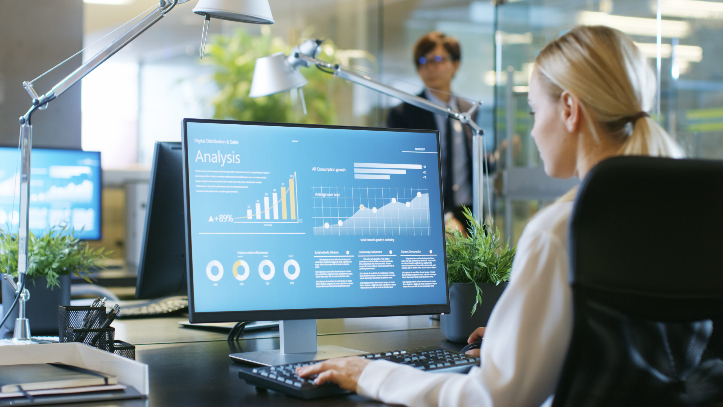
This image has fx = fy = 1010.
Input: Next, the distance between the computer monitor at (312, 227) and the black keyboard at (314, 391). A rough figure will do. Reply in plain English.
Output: Going straight from the computer monitor at (312, 227) to the black keyboard at (314, 391) covers 38 cm.
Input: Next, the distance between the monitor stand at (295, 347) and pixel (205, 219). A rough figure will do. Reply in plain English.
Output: Going straight from the monitor stand at (295, 347) to pixel (205, 219) covers 30 cm.
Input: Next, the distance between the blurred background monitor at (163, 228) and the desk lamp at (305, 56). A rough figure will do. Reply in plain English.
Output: Going straight from the blurred background monitor at (163, 228) to the desk lamp at (305, 56) covers 59 cm.
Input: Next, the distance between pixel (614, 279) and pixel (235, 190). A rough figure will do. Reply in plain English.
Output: Going straight from pixel (614, 279) to pixel (235, 190) covers 77 cm.
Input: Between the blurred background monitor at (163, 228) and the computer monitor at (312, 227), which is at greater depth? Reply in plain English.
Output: Of the blurred background monitor at (163, 228) and the computer monitor at (312, 227), the more distant from the viewpoint is the blurred background monitor.
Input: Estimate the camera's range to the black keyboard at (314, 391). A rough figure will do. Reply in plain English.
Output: The camera sees the black keyboard at (314, 391) at a depth of 164 cm.
